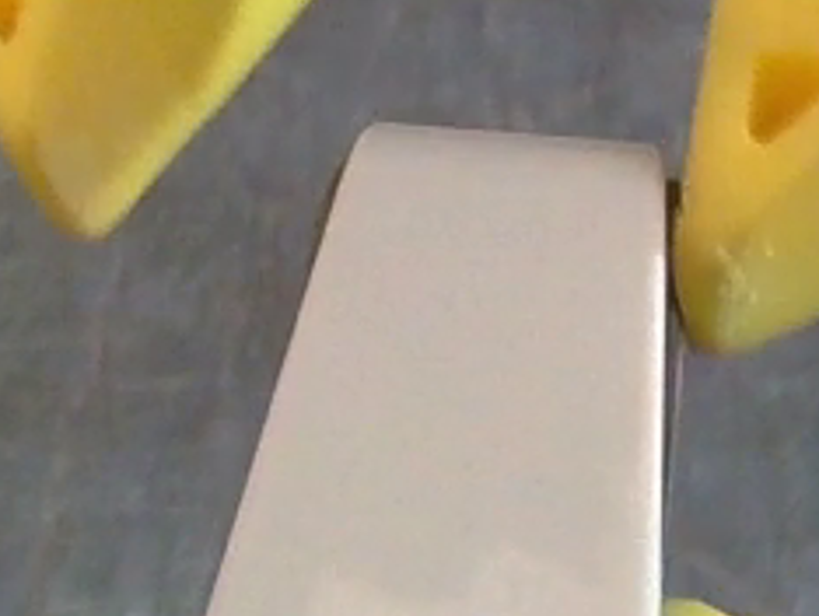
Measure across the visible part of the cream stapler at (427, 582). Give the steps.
True span ≈ 2.1 cm
Opposite edges: (217, 578), (658, 587)
Span in the image = √((658 - 217)² + (587 - 578)²) = 441 px
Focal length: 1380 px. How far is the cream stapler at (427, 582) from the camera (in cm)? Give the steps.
Depth = focal length · true span / span in the image = 1380 · 2.1 / 441 = 6.6 cm
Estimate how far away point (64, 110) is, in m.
0.111
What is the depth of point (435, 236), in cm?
8.6
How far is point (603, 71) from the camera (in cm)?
54.5
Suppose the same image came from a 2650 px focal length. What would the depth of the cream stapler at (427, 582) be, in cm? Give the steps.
Depth = focal length · true span / span in the image = 2650 · 2.1 / 441 = 12.6 cm
